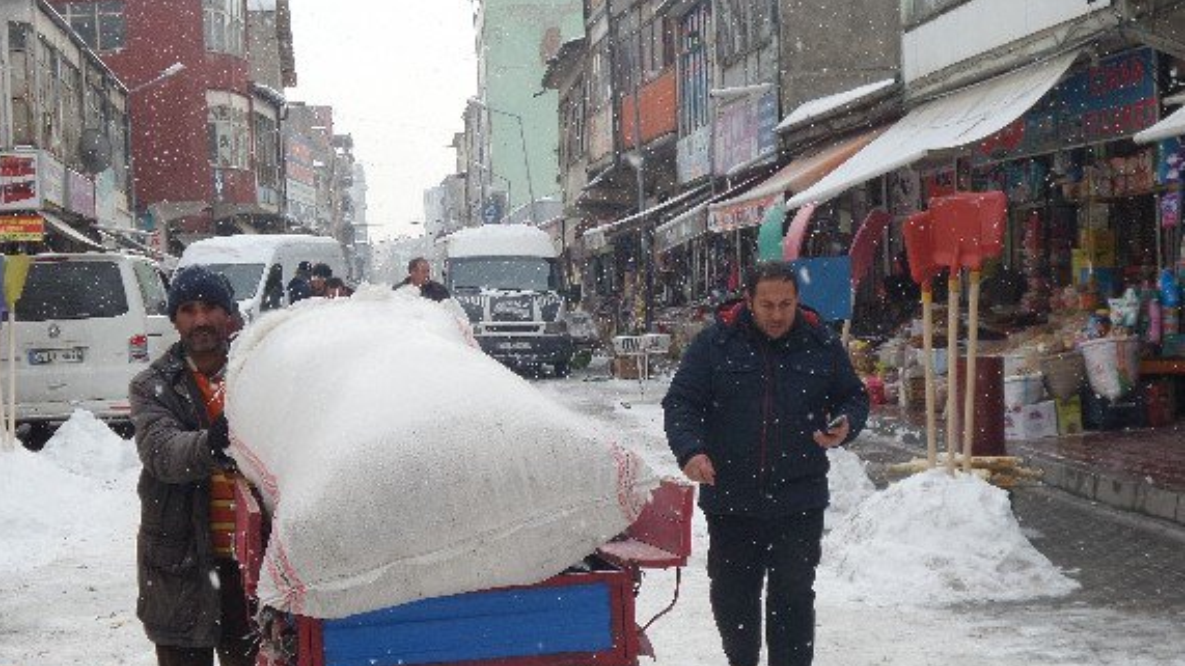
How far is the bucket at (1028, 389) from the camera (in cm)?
1601.6
